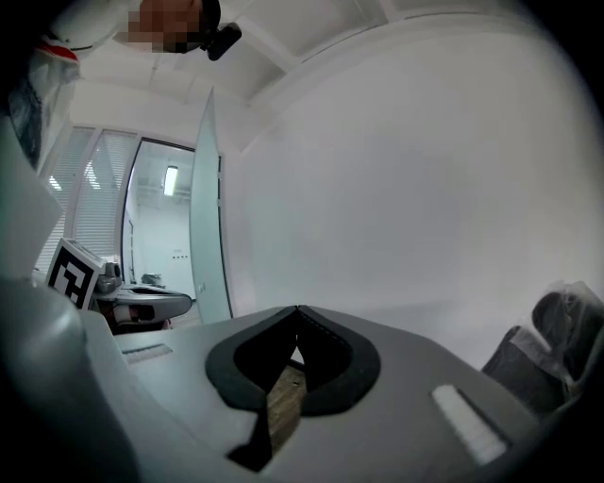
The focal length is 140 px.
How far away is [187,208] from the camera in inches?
141.75

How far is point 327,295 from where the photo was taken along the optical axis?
83.3 cm

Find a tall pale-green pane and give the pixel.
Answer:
(210, 217)

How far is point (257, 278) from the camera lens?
1268 millimetres

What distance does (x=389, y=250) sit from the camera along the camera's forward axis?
62.9cm

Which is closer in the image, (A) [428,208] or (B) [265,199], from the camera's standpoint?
(A) [428,208]

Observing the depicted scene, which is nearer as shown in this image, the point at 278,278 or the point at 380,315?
the point at 380,315

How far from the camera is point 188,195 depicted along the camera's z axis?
3.485 metres

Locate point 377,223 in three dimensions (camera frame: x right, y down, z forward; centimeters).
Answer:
(38.3, -6.3, 66.6)

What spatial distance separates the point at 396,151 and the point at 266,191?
0.986 m

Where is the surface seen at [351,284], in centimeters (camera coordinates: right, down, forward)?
(28.2, 27.1, 74.4)

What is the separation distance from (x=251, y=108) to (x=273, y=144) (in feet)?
4.325

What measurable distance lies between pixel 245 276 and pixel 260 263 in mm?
252

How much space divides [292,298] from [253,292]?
51.9cm

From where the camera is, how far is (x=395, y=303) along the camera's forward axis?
595mm

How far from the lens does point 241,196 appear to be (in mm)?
1437

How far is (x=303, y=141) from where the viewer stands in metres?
0.943

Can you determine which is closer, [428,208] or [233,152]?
[428,208]
